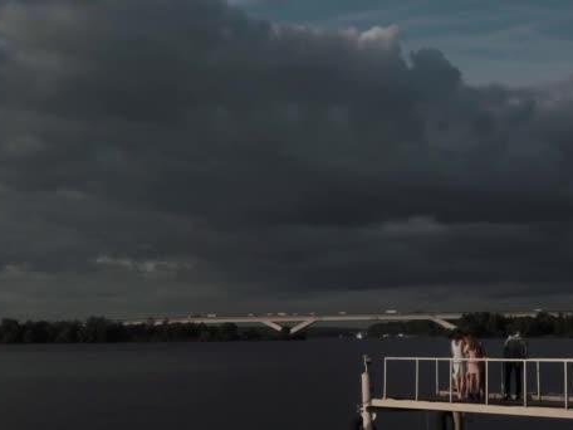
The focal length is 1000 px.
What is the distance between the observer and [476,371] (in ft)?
99.4

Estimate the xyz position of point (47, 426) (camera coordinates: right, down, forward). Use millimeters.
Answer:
(-14025, 12405, 58768)

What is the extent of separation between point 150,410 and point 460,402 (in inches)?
1594

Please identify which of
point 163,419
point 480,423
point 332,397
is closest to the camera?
point 480,423

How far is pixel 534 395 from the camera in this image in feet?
106

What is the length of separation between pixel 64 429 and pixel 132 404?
15.4 meters

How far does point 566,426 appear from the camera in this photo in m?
50.7

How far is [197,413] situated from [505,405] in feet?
127

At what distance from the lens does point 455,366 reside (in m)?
31.3

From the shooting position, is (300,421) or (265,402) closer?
(300,421)

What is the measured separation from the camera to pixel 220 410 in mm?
65631

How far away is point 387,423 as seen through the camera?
5240 centimetres

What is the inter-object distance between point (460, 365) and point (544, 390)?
40972mm

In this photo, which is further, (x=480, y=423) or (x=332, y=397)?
(x=332, y=397)

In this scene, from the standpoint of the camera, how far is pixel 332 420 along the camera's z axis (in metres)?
57.5

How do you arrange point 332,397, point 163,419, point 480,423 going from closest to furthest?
point 480,423 → point 163,419 → point 332,397

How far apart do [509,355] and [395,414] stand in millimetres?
25476

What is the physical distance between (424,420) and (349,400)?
1724 centimetres

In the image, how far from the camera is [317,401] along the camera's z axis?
70185 millimetres

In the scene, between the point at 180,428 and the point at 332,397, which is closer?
the point at 180,428

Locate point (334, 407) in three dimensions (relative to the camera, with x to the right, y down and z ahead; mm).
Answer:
(3142, 12527, 65121)

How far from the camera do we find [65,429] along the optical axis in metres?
57.2

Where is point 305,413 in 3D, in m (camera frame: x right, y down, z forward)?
(1.21, 12.27, 62.19)
